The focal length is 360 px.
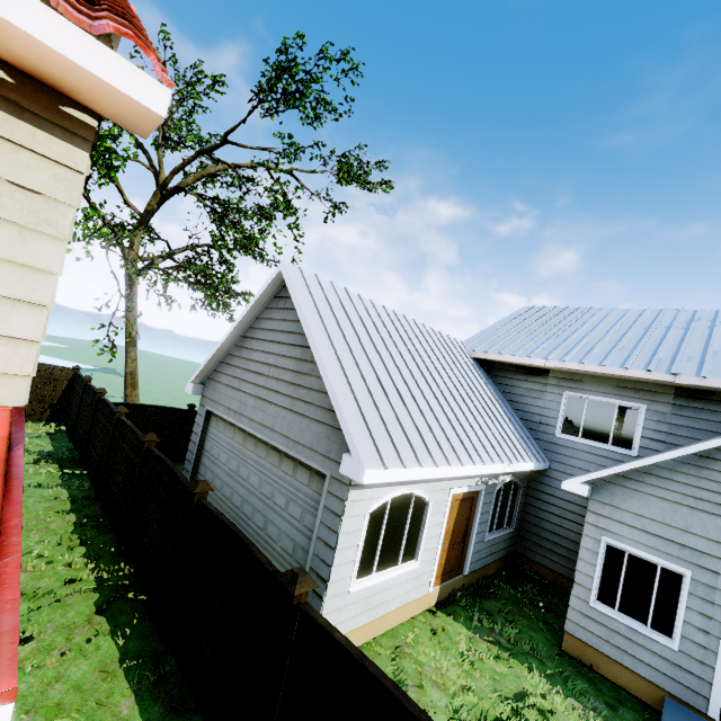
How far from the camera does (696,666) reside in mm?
6113

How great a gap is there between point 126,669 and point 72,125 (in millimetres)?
6476

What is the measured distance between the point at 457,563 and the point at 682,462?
5092 mm

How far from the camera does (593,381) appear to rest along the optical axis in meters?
10.5

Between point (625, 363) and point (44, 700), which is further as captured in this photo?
point (625, 363)

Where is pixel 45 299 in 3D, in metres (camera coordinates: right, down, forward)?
(-2.22, -0.43, 2.55)

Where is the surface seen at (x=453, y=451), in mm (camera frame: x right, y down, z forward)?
(1850, 1805, 7176)

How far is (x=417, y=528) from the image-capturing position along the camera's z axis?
7168 millimetres

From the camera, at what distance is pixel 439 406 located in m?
8.16

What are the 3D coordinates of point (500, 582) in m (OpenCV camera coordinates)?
(3.77, 5.98, 9.69)

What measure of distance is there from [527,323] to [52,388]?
19.5m

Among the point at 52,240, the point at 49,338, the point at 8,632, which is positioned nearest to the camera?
the point at 8,632

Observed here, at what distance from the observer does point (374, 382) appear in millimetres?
6855

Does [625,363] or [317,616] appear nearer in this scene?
[317,616]

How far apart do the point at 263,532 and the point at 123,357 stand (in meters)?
56.8

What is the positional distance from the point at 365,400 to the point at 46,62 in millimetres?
5150

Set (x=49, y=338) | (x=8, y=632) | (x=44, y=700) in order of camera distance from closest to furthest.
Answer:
1. (x=8, y=632)
2. (x=44, y=700)
3. (x=49, y=338)

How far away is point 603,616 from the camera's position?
707 cm

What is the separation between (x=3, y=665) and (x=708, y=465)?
9147 mm

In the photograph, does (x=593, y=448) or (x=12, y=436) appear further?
(x=593, y=448)

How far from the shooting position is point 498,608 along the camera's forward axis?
8508mm

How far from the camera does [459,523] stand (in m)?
8.45

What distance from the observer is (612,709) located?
621 cm
